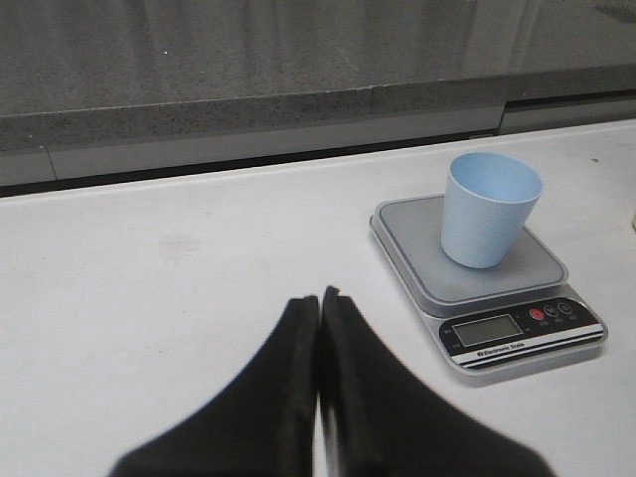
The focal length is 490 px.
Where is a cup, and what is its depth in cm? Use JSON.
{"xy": [493, 189], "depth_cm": 44.1}
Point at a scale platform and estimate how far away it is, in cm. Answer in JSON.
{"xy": [509, 315], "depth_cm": 41.4}
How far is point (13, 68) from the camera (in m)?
0.589
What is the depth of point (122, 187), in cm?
57.1
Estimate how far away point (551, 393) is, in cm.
37.8
